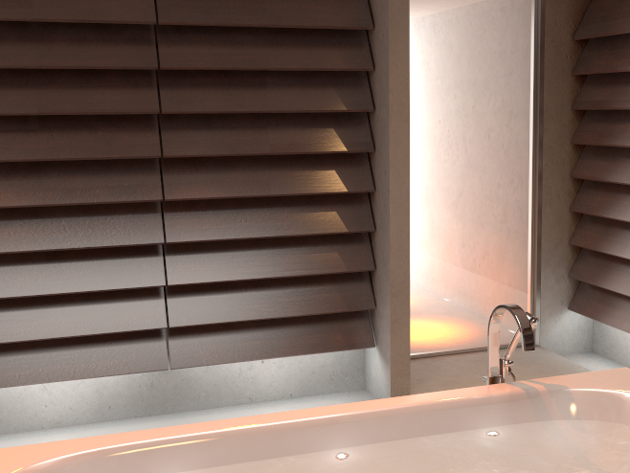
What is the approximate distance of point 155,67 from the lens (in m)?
3.64

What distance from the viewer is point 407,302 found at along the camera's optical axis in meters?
3.94

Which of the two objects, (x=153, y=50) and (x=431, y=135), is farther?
(x=431, y=135)

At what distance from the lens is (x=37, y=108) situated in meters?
3.54

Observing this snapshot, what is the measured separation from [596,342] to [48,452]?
3513mm

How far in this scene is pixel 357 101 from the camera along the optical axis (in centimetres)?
394

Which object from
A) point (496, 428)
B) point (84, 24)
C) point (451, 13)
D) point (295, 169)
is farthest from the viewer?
point (451, 13)

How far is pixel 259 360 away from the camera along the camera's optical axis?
13.6ft

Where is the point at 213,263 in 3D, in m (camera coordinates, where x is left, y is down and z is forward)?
(0.46, 0.12, 3.87)

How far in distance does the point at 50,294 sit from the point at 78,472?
1633 millimetres

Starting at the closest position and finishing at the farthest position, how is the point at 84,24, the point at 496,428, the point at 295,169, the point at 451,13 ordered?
the point at 496,428 → the point at 84,24 → the point at 295,169 → the point at 451,13

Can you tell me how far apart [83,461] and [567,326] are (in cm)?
332

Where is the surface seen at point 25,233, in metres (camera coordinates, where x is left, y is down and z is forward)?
(1.21, -0.02, 3.63)

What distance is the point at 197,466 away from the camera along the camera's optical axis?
88.3 inches

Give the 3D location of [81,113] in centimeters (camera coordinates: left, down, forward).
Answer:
(97, -52, 359)

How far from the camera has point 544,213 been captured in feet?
15.3

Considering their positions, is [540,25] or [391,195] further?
[540,25]

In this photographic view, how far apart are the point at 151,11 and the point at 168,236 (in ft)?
3.18

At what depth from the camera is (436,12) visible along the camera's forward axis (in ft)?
14.3

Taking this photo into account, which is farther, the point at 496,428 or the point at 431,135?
the point at 431,135

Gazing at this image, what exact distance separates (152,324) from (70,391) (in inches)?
19.9

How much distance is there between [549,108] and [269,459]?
298 cm

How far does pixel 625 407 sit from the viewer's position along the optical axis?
8.12 ft
